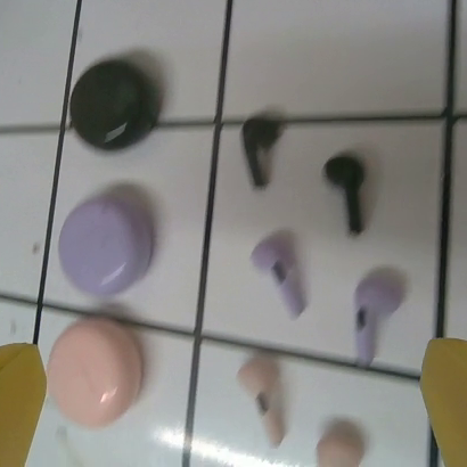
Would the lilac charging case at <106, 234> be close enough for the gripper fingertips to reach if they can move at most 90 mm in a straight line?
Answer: No.
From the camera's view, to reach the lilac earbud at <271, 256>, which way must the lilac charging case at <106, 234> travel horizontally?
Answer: right
